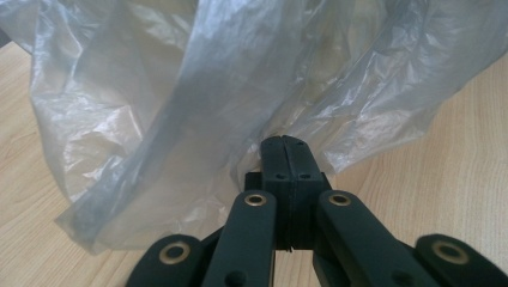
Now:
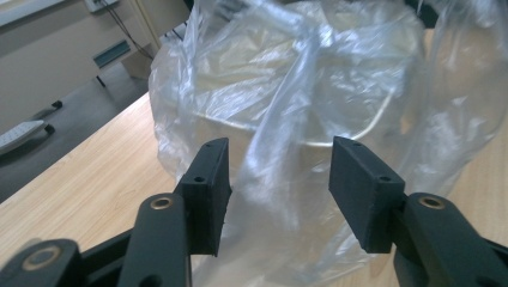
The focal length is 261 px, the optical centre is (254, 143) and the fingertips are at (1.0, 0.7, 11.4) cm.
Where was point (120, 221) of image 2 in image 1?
[12, 173]
